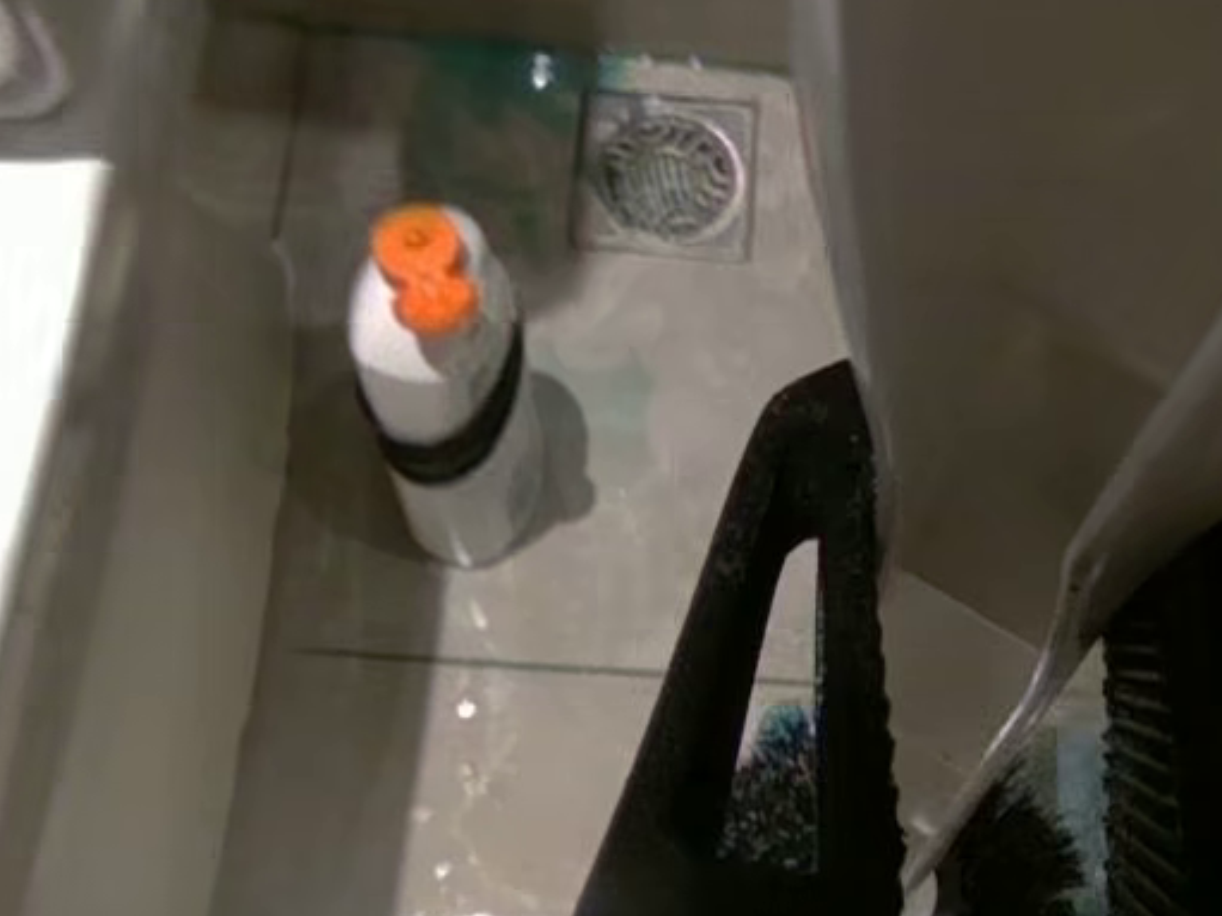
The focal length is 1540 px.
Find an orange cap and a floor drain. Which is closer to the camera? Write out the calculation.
Orange cap: pixel (417, 247), depth ≈ 55.5 cm
Floor drain: pixel (663, 144), depth ≈ 87.9 cm
Comparison: 55.5 < 87.9
Answer: orange cap
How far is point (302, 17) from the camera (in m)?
0.863
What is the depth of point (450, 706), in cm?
76.5
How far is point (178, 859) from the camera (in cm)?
66.5
